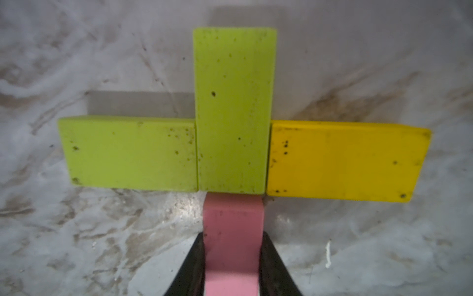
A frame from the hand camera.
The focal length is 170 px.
| measured fingertip distance to the lime green brick @ <234, 52> | 8.9 centimetres. |
